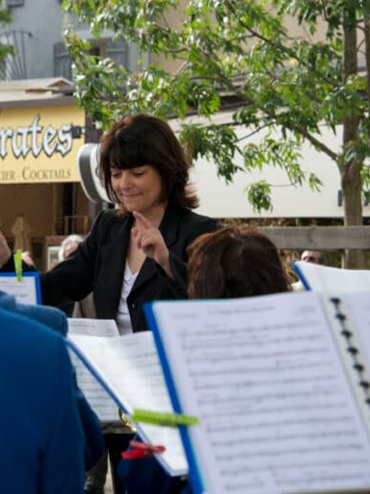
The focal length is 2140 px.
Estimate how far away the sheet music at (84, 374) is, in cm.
618.1
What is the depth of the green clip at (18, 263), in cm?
770.8
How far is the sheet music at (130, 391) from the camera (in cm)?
453.6
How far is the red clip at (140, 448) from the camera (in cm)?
448.7
